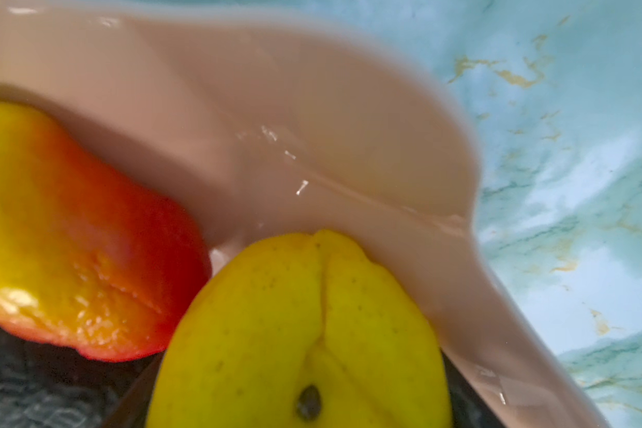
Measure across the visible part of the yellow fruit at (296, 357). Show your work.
Physical size ≈ 5.7 cm
Edge pixels: (165, 357), (442, 357)
Apparent size = 442 - 165 = 277 px
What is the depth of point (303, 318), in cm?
6.8
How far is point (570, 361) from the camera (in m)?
0.162
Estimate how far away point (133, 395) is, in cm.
6.9
